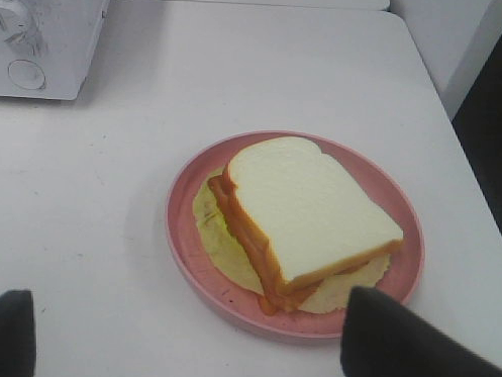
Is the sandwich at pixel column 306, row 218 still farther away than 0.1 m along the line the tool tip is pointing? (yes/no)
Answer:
yes
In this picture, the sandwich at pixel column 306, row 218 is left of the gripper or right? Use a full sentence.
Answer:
To reach the sandwich at pixel column 306, row 218, the hand has to go right.
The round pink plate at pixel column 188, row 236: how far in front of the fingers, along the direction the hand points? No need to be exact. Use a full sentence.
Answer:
For the fingertips to be even with the round pink plate at pixel column 188, row 236, the arm must advance 0.27 m.
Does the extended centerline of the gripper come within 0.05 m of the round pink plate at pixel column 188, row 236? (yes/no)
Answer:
no
